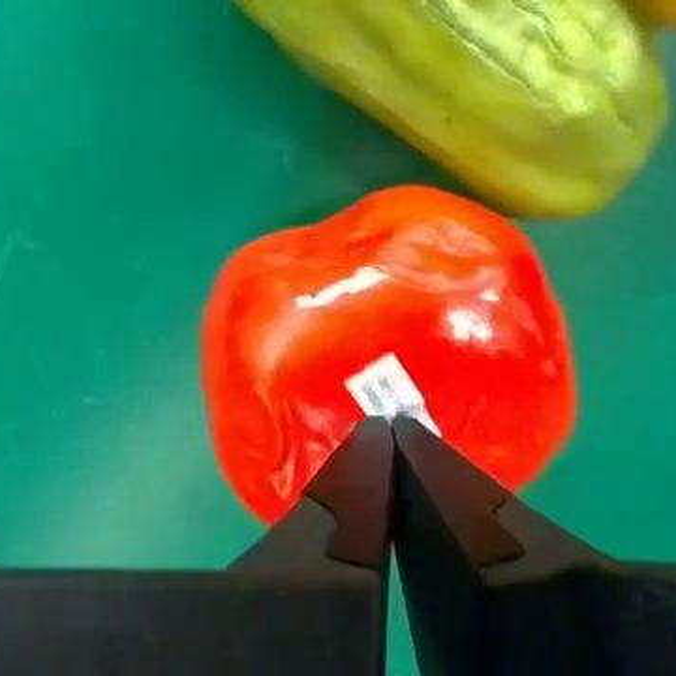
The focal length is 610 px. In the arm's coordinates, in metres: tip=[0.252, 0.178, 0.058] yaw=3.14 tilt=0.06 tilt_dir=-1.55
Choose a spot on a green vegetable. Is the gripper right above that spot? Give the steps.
Green vegetable: at (485, 85)
Spot straight below the gripper: (375, 342)
Gap right in the picture ≈ 0.016 m
Gap up in the picture ≈ 0.063 m
Picture right, in the arm's axes = (cos(yaw), sin(yaw)) = (cos(3.14), sin(3.14)) = (-1.000, 0.002)
Picture up, in the arm's axes = (-sin(yaw), cos(yaw)) = (-0.002, -1.000)
Move = gap right × picture right + gap up × picture up = 0.016 × (-1.000, 0.002) + 0.063 × (-0.002, -1.000) = (-0.016, -0.063) m
Target = tip + move = (0.252, 0.178) + (-0.016, -0.063) = (0.236, 0.115) m
Length of the move = √((-0.016)² + (-0.063)²) = 0.065 m
Lined up (within 0.02 m)? 0.065 ≥ 0.02, so no
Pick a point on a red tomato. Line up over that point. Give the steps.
Red tomato: at (382, 310)
Spot straight below the gripper: (375, 342)
Gap right in the picture ≈ -0.002 m
Gap up in the picture ≈ 0.022 m
Picture right, in the arm's axes = (cos(yaw), sin(yaw)) = (cos(3.14), sin(3.14)) = (-1.000, 0.002)
Picture up, in the arm's axes = (-sin(yaw), cos(yaw)) = (-0.002, -1.000)
Move = gap right × picture right + gap up × picture up = -0.002 × (-1.000, 0.002) + 0.022 × (-0.002, -1.000) = (0.002, -0.022) m
Target = tip + move = (0.252, 0.178) + (0.002, -0.022) = (0.254, 0.156) m
Length of the move = √(0.002² + (-0.022)²) = 0.022 m
Lined up before the move (within 0.02 m)? 0.022 ≥ 0.02, so no
